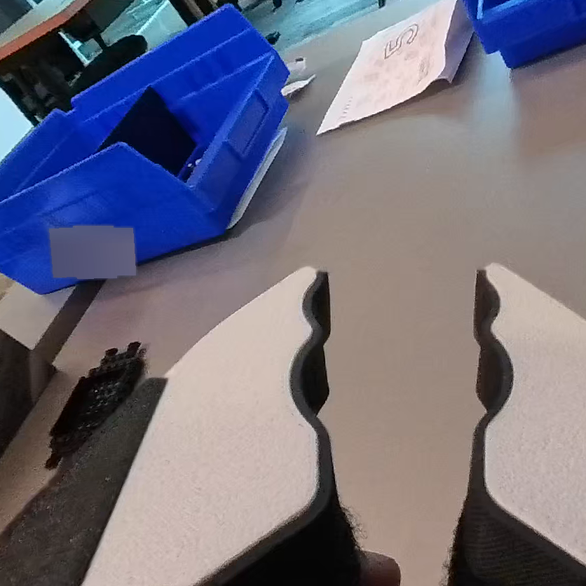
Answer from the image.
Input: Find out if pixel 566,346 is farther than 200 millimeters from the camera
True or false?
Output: false
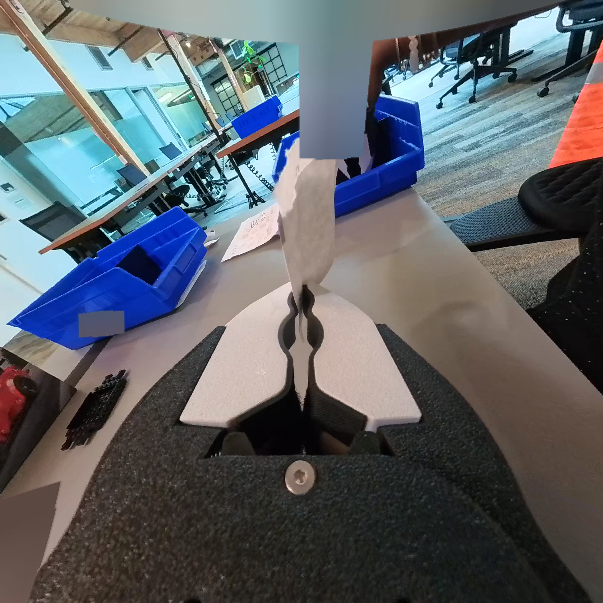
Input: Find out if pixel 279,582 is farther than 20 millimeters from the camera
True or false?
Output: true
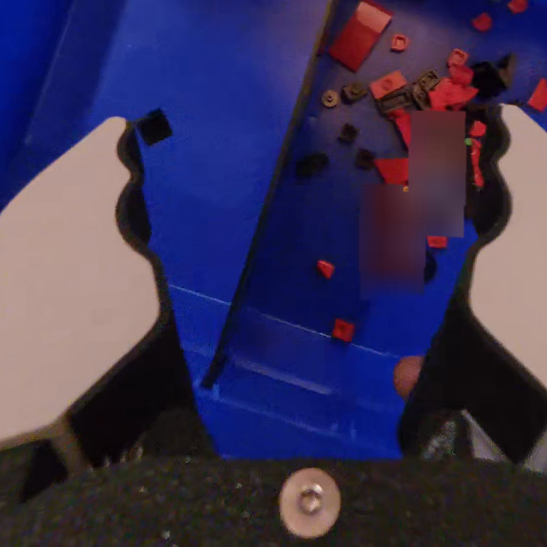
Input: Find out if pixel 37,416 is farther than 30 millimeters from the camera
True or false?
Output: true
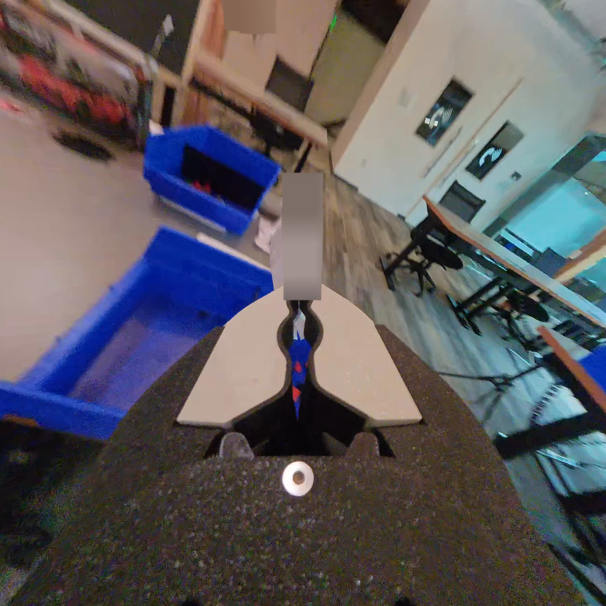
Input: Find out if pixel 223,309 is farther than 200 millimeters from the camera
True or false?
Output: true
